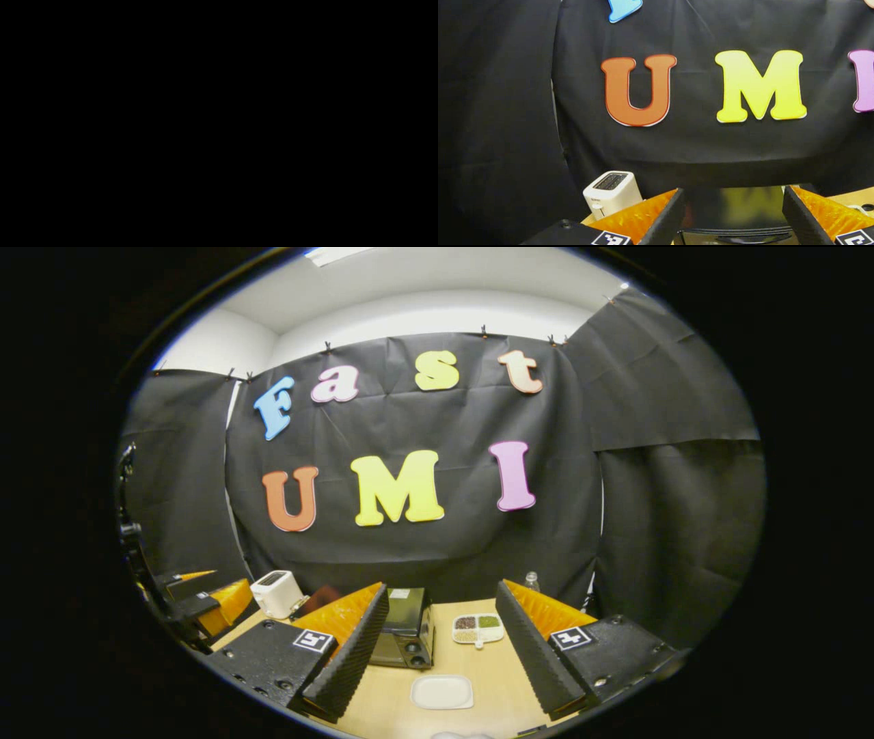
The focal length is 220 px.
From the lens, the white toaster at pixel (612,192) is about fifty-seven centimetres away.
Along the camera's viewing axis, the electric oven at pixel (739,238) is thirty centimetres out.
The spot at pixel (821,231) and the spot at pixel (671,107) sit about sixty-six centimetres from each other.
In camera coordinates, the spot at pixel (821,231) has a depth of six centimetres.
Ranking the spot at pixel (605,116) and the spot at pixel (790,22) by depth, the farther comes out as the spot at pixel (605,116).
